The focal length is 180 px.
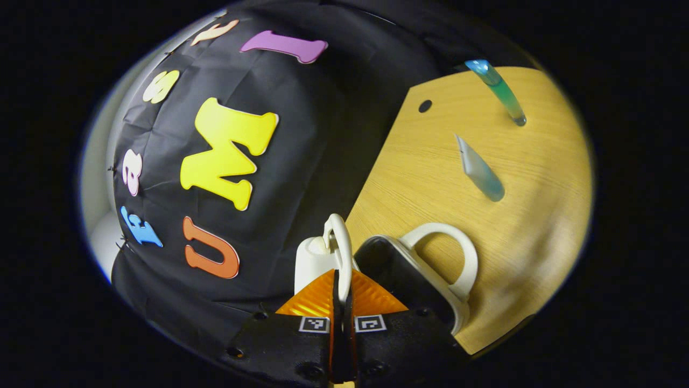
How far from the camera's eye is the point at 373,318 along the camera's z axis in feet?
0.206

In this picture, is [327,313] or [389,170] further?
[389,170]

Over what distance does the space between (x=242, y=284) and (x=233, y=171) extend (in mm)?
545

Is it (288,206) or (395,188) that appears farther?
(288,206)

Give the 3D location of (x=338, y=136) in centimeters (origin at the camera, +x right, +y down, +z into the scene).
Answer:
(-1.2, -21.4, 49.3)

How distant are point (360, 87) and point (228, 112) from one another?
42.9 centimetres

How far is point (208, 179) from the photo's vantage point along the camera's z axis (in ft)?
1.390

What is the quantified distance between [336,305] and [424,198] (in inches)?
12.39

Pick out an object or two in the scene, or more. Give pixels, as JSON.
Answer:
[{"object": "pale blue tube", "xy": [479, 172]}, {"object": "green tube", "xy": [500, 91]}, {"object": "suitcase", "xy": [424, 270]}]

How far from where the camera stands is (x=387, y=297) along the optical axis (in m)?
0.089

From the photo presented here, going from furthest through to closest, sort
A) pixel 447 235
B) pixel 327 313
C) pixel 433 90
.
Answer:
pixel 433 90, pixel 447 235, pixel 327 313

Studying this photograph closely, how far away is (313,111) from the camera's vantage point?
17.47 inches

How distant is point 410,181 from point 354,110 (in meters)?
0.309

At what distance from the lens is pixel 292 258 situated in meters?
0.594

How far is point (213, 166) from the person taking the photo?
417 millimetres

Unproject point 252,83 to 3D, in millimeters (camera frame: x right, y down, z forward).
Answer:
(-278, -399, 363)

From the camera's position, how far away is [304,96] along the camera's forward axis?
420 millimetres

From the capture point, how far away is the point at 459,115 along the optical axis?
28.3cm
